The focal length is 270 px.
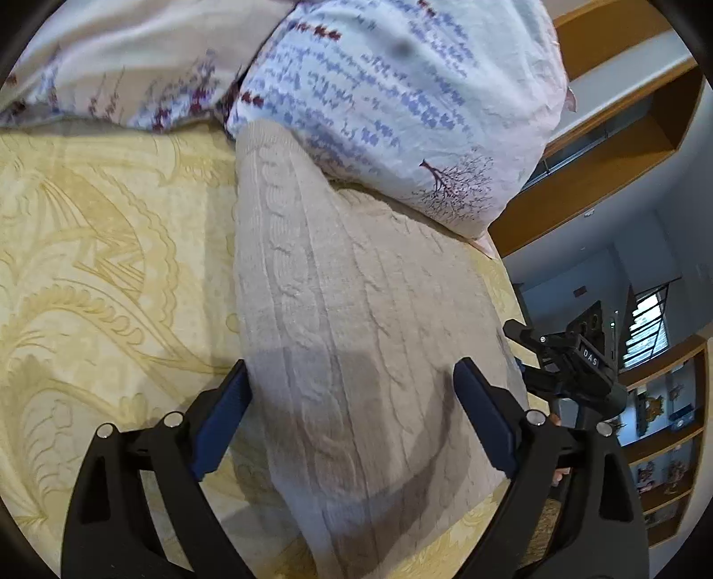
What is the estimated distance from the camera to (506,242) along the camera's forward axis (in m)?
1.47

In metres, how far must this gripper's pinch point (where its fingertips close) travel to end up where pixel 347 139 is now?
0.15

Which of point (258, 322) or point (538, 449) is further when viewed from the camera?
point (258, 322)

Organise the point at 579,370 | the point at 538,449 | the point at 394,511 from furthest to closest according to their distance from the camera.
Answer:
1. the point at 579,370
2. the point at 394,511
3. the point at 538,449

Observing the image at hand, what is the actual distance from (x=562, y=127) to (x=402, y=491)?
2.580 feet

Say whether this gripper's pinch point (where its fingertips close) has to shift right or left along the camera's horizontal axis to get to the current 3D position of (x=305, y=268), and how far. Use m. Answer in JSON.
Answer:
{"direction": "left", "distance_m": 0.019}

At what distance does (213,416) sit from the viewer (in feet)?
0.24

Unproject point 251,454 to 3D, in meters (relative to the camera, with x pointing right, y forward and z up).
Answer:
(-0.045, 0.097, -0.071)

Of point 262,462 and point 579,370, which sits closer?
point 262,462

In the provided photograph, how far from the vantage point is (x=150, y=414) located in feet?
0.25

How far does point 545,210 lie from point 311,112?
5.375 ft

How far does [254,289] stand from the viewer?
10.3cm

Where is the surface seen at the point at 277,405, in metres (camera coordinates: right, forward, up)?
(-0.027, 0.088, -0.040)

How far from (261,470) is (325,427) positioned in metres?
0.05

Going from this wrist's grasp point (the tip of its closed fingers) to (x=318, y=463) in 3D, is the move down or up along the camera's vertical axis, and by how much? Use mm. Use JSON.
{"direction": "down", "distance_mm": 24}

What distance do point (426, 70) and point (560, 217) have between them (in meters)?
1.56

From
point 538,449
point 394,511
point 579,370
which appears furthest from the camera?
point 579,370

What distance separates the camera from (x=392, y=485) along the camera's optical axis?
8.3 cm

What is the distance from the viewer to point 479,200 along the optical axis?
28.3 centimetres

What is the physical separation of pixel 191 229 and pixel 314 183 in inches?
2.72

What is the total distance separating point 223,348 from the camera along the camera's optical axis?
0.11 m

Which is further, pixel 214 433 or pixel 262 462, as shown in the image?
pixel 262 462

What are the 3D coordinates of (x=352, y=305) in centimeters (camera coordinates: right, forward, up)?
(-0.1, 10.5, -0.6)

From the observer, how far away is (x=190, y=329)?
0.10m

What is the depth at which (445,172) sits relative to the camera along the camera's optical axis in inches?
9.16

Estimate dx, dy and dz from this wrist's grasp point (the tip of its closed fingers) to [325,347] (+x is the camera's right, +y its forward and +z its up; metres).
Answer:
(-0.010, -0.036, 0.015)

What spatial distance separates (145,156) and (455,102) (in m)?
0.23
